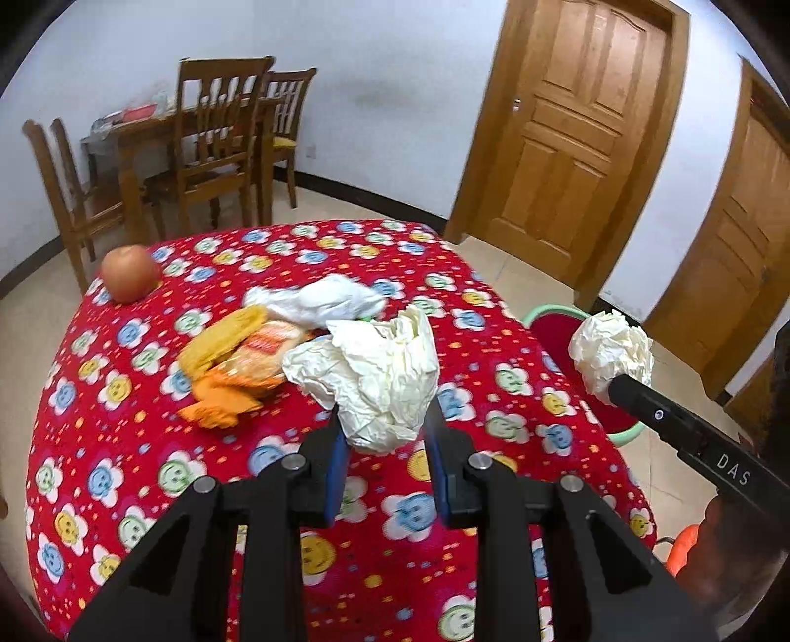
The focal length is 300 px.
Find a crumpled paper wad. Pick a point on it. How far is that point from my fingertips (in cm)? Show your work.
Where the fingertips would meet: pixel (391, 406), depth ≈ 13.1 cm
Crumpled paper wad: pixel (375, 375), depth ≈ 9.8 cm
Forward = object depth − fingertip depth = 9.8 − 13.1 = -3.3 cm
Right of the fingertips ≈ -0.5 cm
Down from the fingertips ≈ -1.9 cm
Distance = √(forward² + right² + down²) = √((-3.3)² + (-0.5)² + (-1.9)²) = 3.8 cm
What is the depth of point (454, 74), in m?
1.162
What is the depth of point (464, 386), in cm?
25.8
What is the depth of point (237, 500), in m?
0.063
